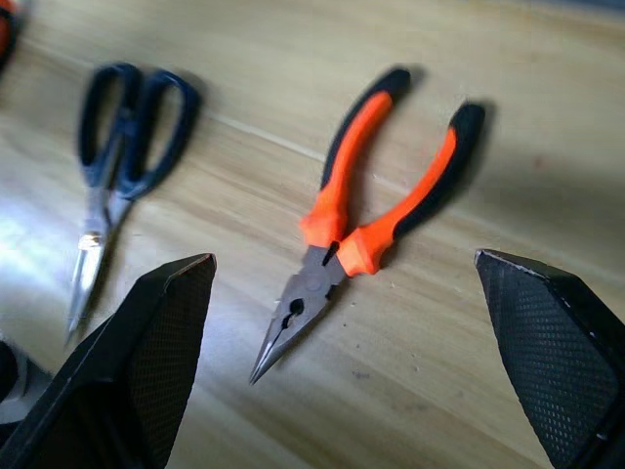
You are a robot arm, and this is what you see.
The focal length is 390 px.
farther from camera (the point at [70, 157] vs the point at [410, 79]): The point at [70, 157]
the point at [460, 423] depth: 16 cm
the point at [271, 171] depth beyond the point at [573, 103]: 4 cm
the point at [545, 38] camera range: 17 cm
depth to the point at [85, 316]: 24 cm
